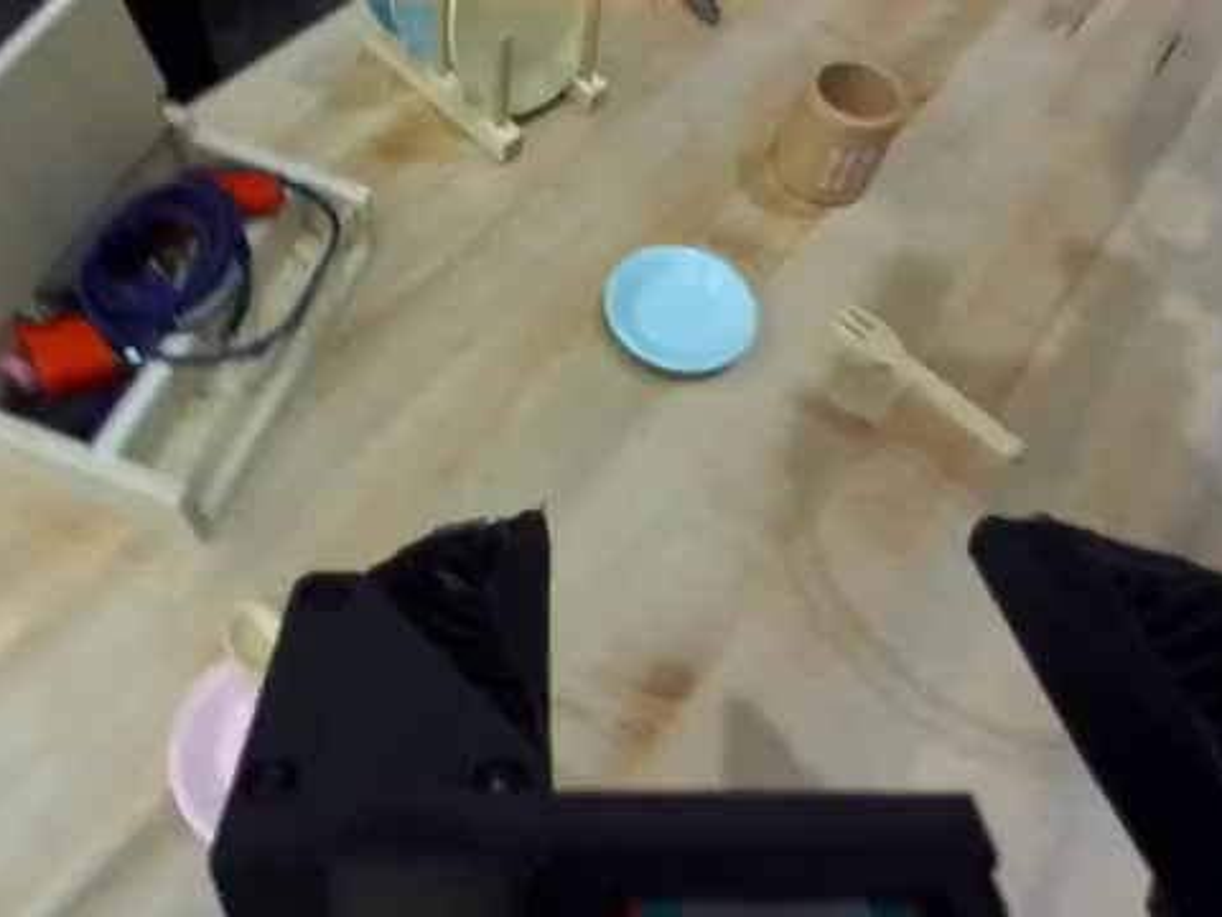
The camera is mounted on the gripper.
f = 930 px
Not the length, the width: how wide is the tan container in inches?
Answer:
2.2 inches
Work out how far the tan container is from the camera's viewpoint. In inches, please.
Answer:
19.5 inches
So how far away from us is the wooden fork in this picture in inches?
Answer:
18.9 inches
